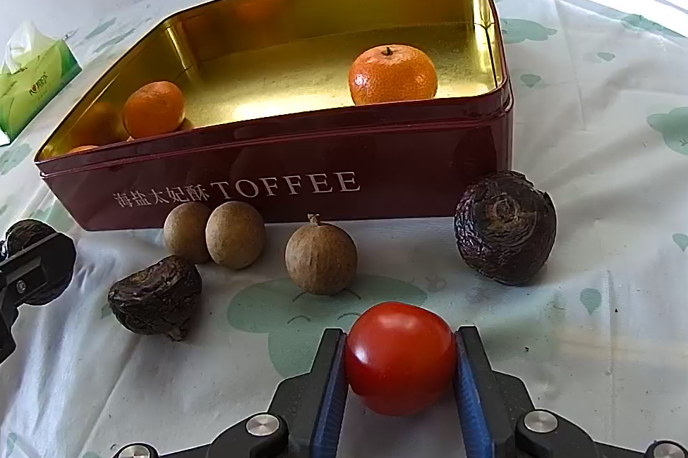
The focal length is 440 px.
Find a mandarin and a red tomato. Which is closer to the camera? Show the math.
Mandarin: at (388, 72), depth ≈ 18.6 cm
Red tomato: at (400, 355), depth ≈ 10.4 cm
Comparison: 10.4 < 18.6
Closer to the camera: red tomato
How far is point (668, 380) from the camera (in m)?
0.108
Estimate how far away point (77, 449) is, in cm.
11.6
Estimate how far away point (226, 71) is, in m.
0.283
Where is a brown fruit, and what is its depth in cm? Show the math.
Pixel: (322, 259)
Endpoints: (289, 241), (354, 277)
Apparent size = sqrt((354 - 289)^2 + (277 - 241)^2) = 74 px
Physical size ≈ 2.4 cm
Depth = focal length * physical size / apparent size = 440 * 2.4 / 74 = 14.3 cm
